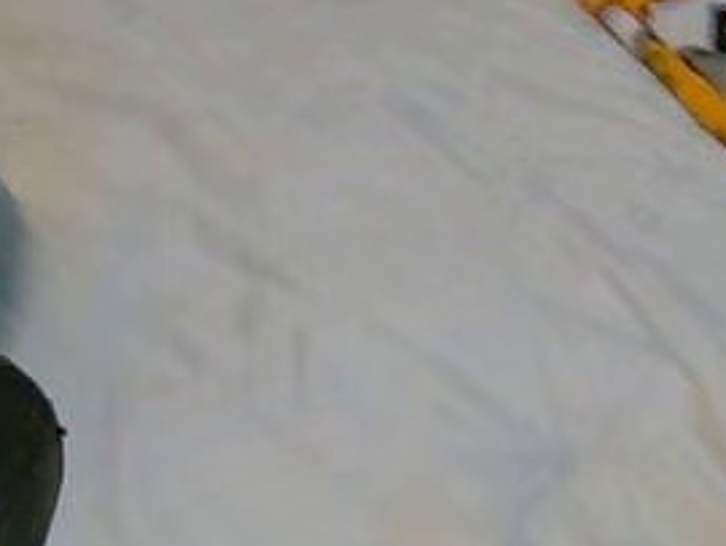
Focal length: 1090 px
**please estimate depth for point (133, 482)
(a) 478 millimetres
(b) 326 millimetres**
(b) 326 millimetres

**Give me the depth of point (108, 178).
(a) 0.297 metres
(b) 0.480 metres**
(b) 0.480 metres

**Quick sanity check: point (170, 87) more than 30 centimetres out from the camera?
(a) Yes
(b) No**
(a) Yes

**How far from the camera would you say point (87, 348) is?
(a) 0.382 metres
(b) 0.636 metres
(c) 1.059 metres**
(a) 0.382 metres

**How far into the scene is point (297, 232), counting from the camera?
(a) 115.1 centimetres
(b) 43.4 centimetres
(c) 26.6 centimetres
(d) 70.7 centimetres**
(b) 43.4 centimetres

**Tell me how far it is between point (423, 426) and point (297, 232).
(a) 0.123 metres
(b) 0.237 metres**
(a) 0.123 metres

